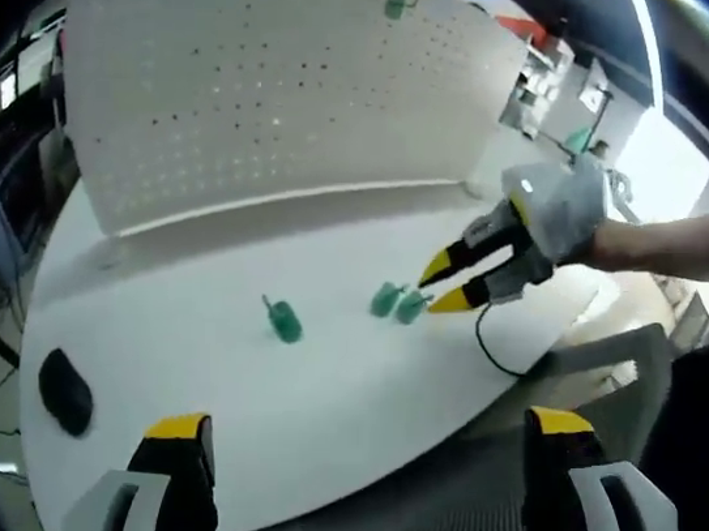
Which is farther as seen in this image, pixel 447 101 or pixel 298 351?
pixel 447 101

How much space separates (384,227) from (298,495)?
0.355 meters

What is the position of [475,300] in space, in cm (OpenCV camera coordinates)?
(11.0, 3.1, 23.5)

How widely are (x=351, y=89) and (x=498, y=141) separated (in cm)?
103.5

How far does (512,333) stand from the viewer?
1.046ft

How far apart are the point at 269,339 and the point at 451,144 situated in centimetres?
46.7

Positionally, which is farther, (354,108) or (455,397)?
(354,108)

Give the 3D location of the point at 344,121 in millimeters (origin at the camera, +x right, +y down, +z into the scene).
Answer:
(-16, -204, 358)

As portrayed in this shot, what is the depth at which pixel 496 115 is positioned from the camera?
466 mm

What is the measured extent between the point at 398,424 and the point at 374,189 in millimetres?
378

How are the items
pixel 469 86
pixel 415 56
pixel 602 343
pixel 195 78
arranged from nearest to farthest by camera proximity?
pixel 195 78, pixel 602 343, pixel 415 56, pixel 469 86

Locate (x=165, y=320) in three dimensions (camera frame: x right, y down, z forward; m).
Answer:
(-0.201, 0.054, 0.240)

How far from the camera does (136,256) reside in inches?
11.18

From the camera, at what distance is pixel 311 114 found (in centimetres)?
32.7

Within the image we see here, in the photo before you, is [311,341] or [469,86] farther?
[469,86]

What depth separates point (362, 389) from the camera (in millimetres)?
240

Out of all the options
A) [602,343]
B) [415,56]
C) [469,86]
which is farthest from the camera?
[469,86]

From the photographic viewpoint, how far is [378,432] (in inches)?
8.38

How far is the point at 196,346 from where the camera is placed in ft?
0.761

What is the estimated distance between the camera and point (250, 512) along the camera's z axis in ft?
0.468

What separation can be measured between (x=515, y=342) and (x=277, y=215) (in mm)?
367

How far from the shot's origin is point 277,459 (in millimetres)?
181

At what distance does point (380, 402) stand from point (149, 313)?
261mm
